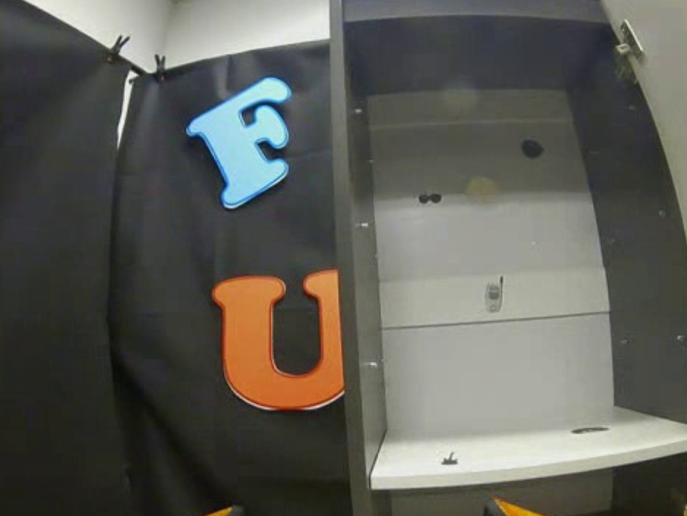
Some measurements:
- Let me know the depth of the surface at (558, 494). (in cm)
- 52.5cm.
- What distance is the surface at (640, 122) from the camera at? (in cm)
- 42.7cm.
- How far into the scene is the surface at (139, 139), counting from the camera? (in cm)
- 96.6cm.
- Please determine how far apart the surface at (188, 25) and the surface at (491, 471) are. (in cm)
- 186.8cm.
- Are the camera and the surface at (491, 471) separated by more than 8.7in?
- Yes.
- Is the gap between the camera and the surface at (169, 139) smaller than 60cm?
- No.
